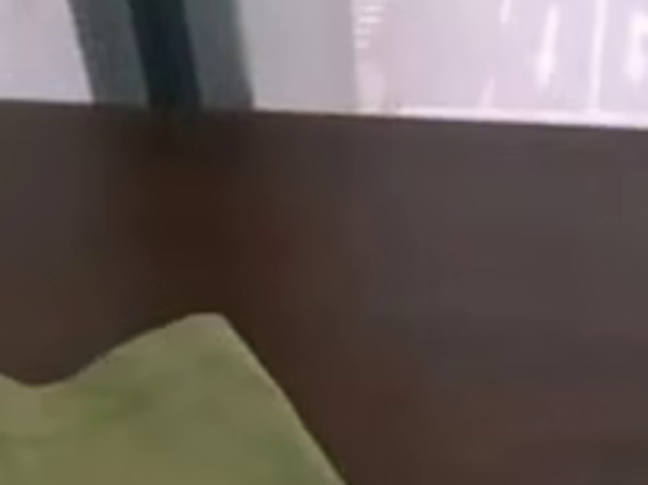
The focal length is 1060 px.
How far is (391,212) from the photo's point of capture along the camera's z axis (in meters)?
0.370

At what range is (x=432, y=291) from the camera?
331 millimetres

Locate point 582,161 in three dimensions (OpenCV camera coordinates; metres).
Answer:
(0.093, -0.029, 0.388)

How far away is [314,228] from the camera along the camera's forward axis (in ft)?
1.202

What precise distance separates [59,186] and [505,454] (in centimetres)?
21.3

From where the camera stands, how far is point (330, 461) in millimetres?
277

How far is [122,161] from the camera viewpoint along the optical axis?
16.40 inches

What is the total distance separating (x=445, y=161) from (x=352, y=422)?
0.455 ft

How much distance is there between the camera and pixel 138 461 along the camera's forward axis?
279 mm

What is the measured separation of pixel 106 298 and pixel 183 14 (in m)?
0.305

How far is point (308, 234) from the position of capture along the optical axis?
1.191 feet

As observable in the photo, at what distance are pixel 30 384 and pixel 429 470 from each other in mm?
123

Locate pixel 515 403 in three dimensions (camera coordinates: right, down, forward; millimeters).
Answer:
(52, 45, 289)

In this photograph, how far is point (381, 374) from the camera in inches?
11.90

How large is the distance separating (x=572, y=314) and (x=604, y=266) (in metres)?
0.027

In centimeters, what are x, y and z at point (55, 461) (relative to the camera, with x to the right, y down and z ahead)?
(-7.3, 6.0, 28.0)

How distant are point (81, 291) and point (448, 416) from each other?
13.3 cm

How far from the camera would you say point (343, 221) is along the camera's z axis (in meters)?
0.367
